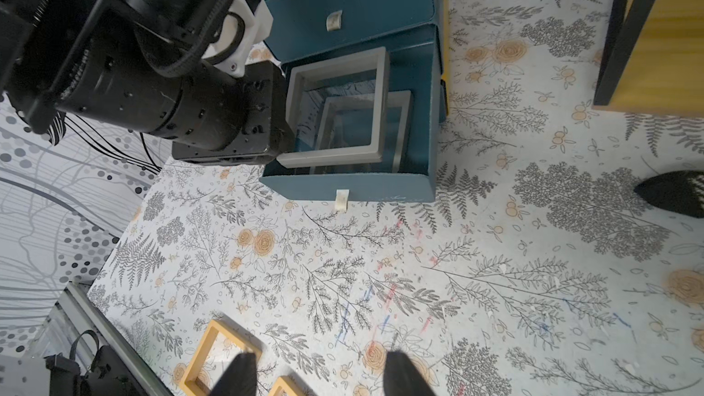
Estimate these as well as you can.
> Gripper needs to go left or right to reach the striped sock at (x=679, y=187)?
Easy: right.
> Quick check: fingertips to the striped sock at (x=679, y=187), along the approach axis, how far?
Something like 18.6 cm.
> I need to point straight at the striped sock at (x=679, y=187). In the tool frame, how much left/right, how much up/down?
Shift 31.8 cm right and 2.9 cm down.
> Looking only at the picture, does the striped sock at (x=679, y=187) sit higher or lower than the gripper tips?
In the picture, the striped sock at (x=679, y=187) appears higher than the gripper tips.
